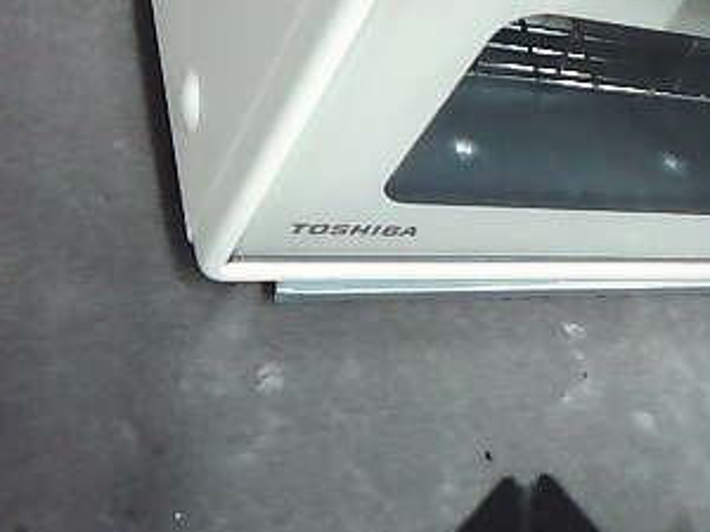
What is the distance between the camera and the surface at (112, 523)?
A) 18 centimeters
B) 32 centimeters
B)
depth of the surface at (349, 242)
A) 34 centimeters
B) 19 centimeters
A)
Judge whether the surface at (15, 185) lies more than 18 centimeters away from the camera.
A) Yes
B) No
A)
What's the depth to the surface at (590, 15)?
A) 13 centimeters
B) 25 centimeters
B)
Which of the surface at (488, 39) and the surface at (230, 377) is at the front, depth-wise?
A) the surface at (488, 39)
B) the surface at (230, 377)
A)
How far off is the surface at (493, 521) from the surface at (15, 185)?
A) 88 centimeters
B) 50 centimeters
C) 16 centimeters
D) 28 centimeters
D)
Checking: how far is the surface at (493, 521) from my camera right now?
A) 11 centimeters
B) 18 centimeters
A)
